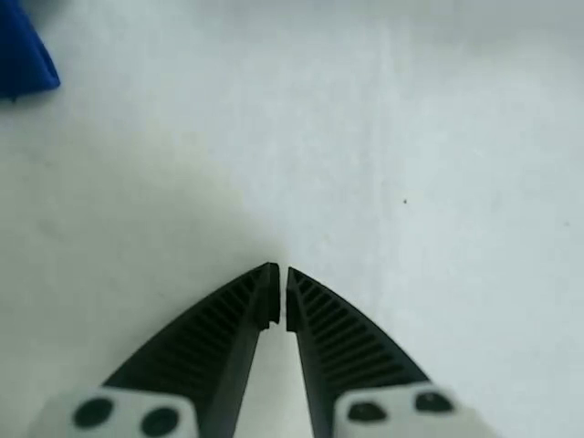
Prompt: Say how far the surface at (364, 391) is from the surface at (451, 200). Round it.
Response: 3 in

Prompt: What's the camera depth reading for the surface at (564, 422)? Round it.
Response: 6 in

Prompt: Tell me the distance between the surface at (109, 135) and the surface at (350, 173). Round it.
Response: 3 in

